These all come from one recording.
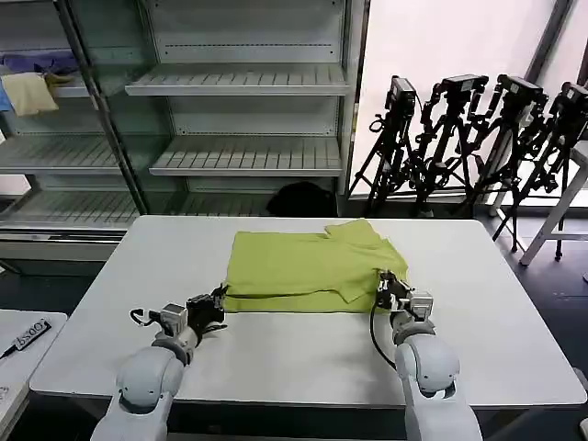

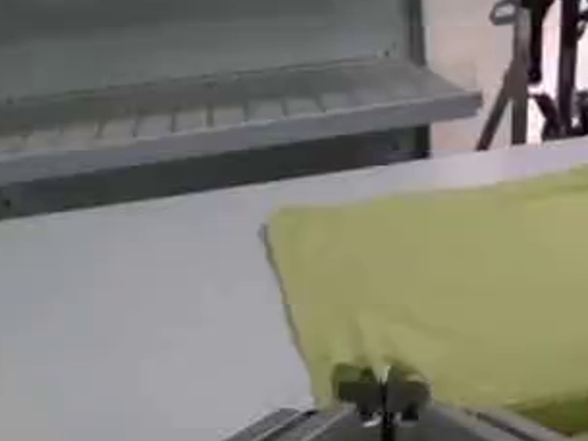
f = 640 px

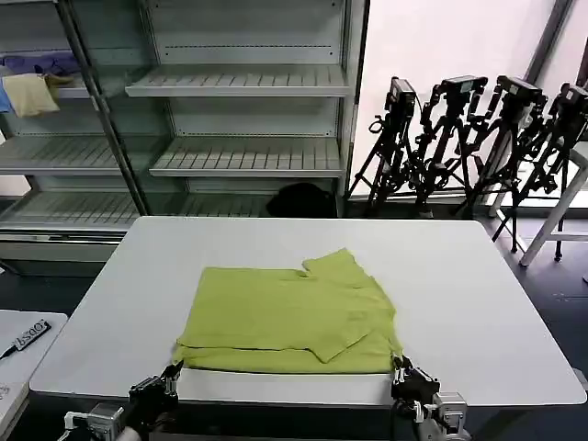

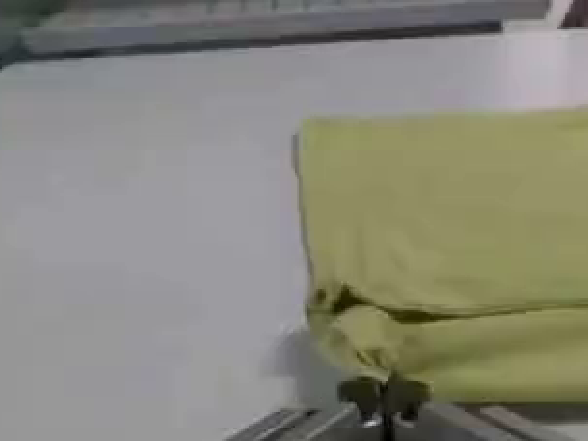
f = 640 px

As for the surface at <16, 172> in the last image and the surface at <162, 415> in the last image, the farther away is the surface at <16, 172> in the last image.
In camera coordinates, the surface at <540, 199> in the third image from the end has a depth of 0.442 meters.
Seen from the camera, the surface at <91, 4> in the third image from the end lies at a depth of 1.213 meters.
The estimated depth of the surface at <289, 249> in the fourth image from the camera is 0.342 meters.
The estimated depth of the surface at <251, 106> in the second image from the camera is 1.066 meters.
